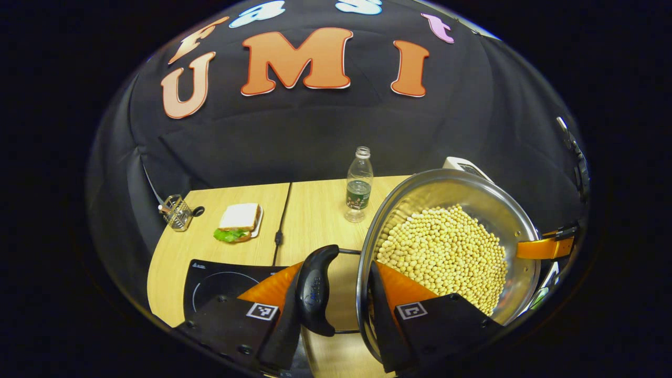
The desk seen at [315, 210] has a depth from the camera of 48 centimetres.
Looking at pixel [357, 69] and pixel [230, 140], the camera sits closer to pixel [357, 69].
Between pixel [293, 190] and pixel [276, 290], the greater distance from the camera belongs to pixel [293, 190].
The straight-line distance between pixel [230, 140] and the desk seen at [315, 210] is 42 centimetres.
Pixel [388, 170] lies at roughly 64 centimetres from the camera.
